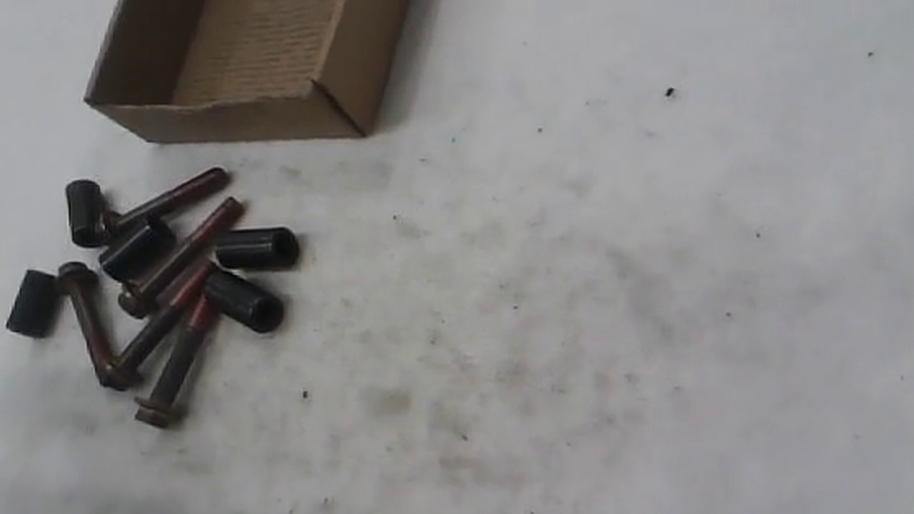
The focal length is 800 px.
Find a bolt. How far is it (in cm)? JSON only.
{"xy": [136, 298], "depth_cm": 37.7}
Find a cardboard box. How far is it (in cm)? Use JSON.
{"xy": [187, 69], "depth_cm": 43.0}
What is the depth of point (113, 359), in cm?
38.3
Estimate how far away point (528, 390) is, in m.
0.281
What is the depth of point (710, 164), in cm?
27.5
